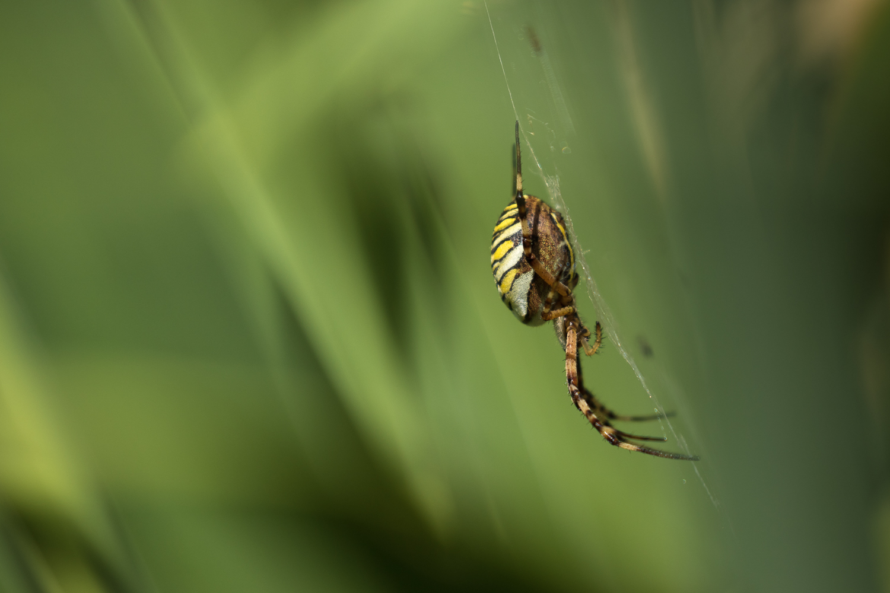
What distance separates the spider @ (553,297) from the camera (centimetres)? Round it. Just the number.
7
